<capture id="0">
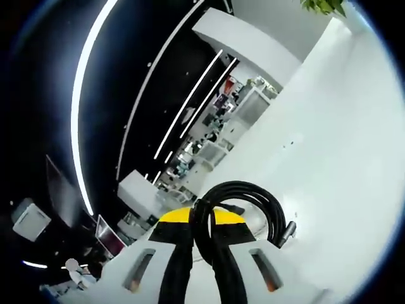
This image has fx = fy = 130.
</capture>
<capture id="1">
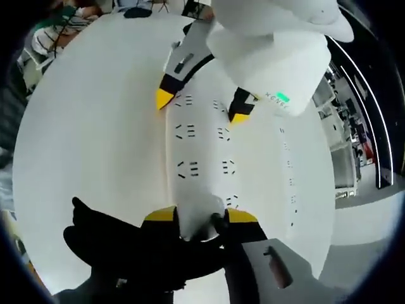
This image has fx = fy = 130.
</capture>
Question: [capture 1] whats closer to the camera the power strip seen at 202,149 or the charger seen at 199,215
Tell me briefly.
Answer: That would be the charger.

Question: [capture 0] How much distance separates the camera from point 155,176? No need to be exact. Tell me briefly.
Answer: It's roughly 5.4 meters from the lens.

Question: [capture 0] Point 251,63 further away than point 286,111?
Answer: yep

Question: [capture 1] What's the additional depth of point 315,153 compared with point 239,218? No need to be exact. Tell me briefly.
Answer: By about 0.3 meters.

